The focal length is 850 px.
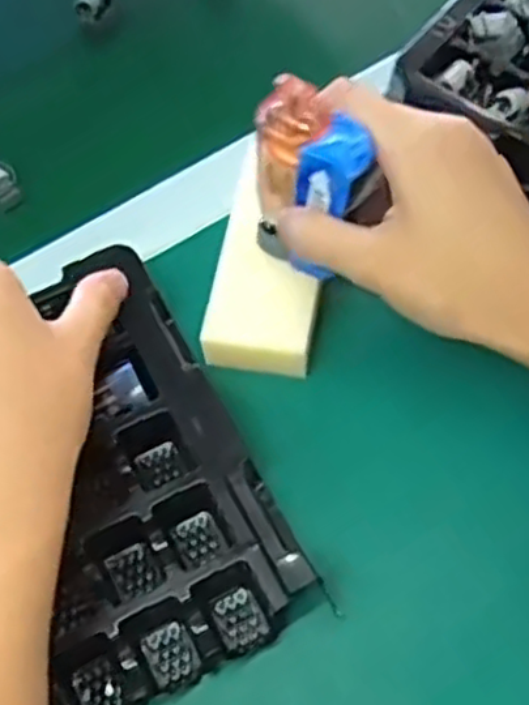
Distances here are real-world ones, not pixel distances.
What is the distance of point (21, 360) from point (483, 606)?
0.23m

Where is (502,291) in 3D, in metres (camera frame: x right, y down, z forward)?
(0.097, -0.024, 0.349)

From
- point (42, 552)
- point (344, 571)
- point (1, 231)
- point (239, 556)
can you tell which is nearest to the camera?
point (42, 552)

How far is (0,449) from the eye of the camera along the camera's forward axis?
0.999ft

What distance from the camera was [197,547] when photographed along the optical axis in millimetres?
376

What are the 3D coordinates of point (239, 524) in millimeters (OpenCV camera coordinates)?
(-11, 72, 352)

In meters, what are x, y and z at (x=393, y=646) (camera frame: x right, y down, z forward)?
(0.057, 0.130, 0.366)

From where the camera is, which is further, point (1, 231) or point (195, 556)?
point (1, 231)

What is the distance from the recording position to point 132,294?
0.40 meters

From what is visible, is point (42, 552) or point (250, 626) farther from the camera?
point (250, 626)

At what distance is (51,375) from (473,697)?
8.90 inches

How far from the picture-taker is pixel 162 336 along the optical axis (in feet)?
1.29

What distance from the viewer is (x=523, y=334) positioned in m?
0.35

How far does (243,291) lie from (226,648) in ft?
0.54

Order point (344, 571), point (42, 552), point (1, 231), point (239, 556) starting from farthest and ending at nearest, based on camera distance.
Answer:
point (1, 231)
point (344, 571)
point (239, 556)
point (42, 552)

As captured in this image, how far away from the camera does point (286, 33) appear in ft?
3.27

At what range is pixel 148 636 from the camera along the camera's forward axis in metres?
0.35

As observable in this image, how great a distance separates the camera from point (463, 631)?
1.212ft

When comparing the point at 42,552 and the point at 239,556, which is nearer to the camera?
the point at 42,552

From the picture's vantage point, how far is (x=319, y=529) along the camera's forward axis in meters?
0.39

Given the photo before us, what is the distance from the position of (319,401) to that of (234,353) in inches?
1.89

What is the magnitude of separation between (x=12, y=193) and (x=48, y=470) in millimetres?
229

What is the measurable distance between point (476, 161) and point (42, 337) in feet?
0.63
